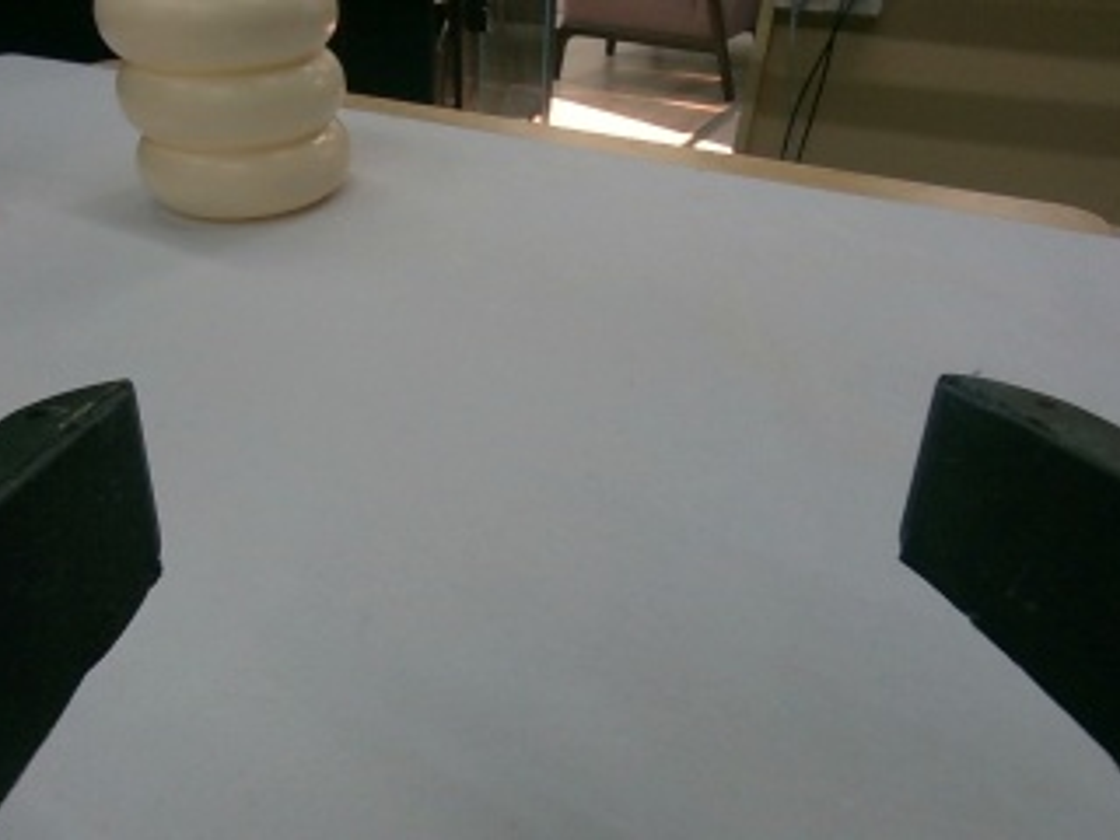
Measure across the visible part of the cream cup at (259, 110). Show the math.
True size ≈ 9.4 cm
Edge pixels: (124, 110), (337, 110)
Size in the image = 337 − 124 = 213 px
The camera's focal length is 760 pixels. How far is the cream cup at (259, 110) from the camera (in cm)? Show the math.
Depth = focal length × true size ÷ size in the image = 760 × 9.4 ÷ 213 = 33.5 cm
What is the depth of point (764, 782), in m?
0.140
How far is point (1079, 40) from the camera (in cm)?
115.0
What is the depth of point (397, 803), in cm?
13.9
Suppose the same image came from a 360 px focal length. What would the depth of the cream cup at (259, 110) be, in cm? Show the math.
Depth = focal length × true size ÷ size in the image = 360 × 9.4 ÷ 213 = 15.9 cm
